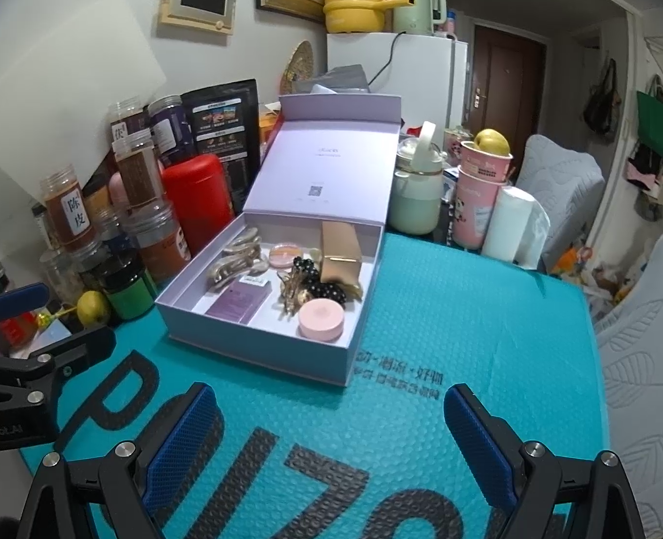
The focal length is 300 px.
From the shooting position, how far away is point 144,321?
34.6 cm

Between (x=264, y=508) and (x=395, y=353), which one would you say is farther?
(x=395, y=353)

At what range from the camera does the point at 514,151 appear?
3.036m

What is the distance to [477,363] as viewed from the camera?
288 mm

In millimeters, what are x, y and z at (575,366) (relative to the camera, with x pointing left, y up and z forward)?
(-301, -109, 264)

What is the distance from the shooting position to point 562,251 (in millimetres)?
507

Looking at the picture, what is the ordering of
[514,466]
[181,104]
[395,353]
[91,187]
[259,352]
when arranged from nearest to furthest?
[514,466]
[259,352]
[395,353]
[91,187]
[181,104]

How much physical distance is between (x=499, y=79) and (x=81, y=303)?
13.290ft

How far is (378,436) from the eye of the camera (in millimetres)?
231

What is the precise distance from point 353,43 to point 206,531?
1.265 metres

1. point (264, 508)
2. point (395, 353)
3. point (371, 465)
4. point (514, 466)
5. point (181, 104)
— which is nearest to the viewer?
point (514, 466)

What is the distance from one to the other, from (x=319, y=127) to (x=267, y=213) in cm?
20.0

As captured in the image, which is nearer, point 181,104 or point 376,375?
point 376,375

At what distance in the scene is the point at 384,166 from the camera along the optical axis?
44.7cm

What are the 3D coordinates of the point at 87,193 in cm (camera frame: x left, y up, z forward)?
(37.3, 13.0, 33.9)

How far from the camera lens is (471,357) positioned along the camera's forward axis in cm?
29.5

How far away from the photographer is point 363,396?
10.45 inches

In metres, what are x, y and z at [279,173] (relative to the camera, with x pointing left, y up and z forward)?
(0.085, 0.160, 0.475)

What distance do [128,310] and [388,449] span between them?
0.360 metres

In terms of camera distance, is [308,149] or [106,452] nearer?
[106,452]

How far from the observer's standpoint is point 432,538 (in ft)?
0.497

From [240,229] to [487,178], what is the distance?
0.392 metres

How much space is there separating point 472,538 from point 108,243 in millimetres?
563
